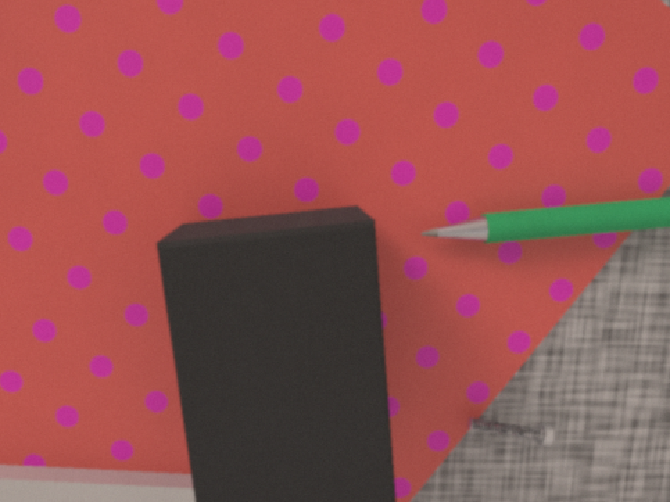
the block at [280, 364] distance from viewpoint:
162mm.
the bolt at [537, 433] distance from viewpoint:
214mm.
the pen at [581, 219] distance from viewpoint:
198mm.
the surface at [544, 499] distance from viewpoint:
226mm.
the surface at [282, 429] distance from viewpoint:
165mm.
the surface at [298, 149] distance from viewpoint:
197mm.
